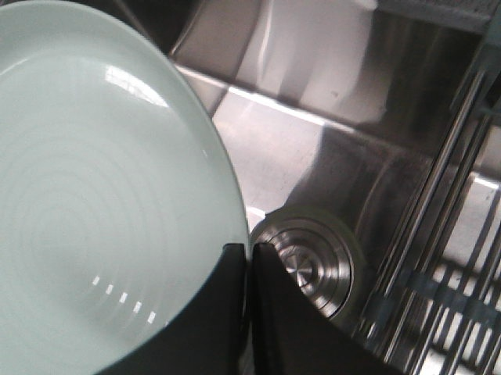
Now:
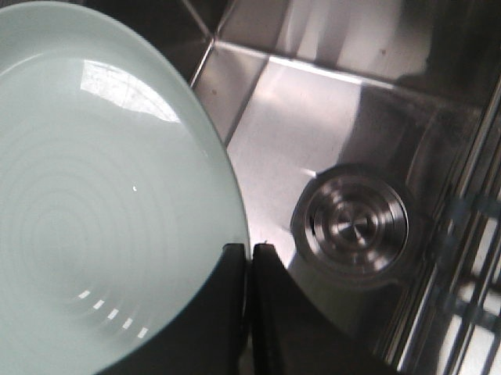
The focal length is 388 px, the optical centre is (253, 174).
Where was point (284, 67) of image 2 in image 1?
[244, 99]
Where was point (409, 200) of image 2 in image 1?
[357, 249]
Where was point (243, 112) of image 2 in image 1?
hidden
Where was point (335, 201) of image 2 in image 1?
[283, 245]
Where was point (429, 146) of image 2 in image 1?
[380, 194]
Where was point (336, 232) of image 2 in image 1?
hidden
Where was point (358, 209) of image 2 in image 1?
[305, 255]
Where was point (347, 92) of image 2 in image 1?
[305, 131]
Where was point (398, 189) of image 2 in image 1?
[347, 236]
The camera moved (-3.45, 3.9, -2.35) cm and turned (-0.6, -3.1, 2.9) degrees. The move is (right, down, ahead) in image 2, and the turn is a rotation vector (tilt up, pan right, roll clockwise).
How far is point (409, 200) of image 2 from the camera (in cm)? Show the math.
Match in image 1: (357, 249)
Lens distortion: small
Corrected for the turn = (357, 249) rotated by (0.6, 3.1, -2.9) degrees = (383, 240)
Shift in y = 240 - 200 = 40 px
Pixels from centre = 240 - 174 = 66 px
Depth = (focal length * move down - pixels from centre * move ahead) / shift = (388 * 3.9 - 66 * (-2.35)) / 40 = (1513.2 - (-155.1)) / 40 = 1668.3 / 40 = 41.7 cm
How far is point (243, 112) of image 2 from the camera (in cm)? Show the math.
Match in image 1: hidden, so can't triangulate
Estimated depth ~ 51.8 cm
